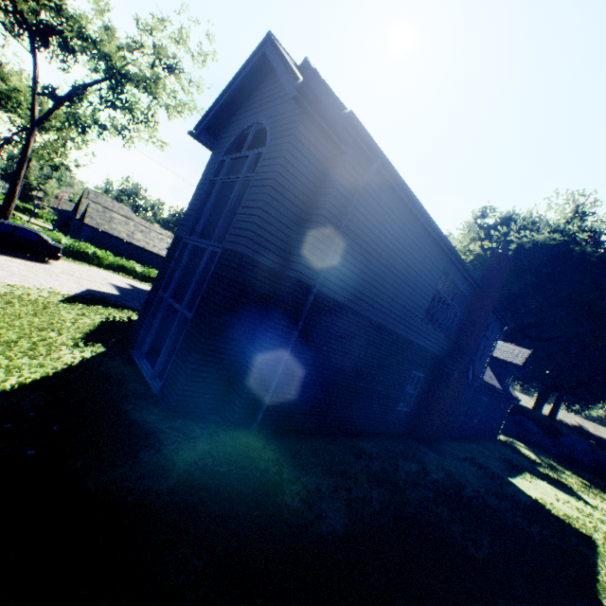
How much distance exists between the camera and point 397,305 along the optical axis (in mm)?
9516

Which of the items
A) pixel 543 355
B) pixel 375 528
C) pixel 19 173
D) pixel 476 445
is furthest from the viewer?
pixel 543 355

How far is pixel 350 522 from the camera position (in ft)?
17.7

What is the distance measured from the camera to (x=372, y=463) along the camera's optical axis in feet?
25.1

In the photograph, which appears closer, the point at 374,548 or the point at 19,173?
the point at 374,548

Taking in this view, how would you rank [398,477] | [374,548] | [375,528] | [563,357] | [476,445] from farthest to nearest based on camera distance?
[563,357] → [476,445] → [398,477] → [375,528] → [374,548]

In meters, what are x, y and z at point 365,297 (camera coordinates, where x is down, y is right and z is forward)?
(-0.14, 1.74, 8.39)

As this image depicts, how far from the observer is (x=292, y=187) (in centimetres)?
659

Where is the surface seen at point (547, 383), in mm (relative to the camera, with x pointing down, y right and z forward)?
(14946, 45187, 55938)

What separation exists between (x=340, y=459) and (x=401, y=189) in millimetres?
6755

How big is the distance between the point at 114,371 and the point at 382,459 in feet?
23.4

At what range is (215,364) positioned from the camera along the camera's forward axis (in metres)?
6.49

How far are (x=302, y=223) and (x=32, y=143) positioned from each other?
1008 inches

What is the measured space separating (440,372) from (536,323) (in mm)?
42461

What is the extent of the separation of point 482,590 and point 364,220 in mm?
7443

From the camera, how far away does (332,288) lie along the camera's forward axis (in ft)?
24.4

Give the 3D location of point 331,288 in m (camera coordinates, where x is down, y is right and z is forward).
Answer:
(-0.36, 0.71, 7.42)

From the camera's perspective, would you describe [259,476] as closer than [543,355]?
Yes

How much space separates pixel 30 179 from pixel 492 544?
9242 cm

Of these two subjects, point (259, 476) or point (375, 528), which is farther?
point (375, 528)

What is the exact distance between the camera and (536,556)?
271 inches

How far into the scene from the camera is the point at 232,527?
4074 mm

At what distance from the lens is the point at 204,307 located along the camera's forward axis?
6.52 metres
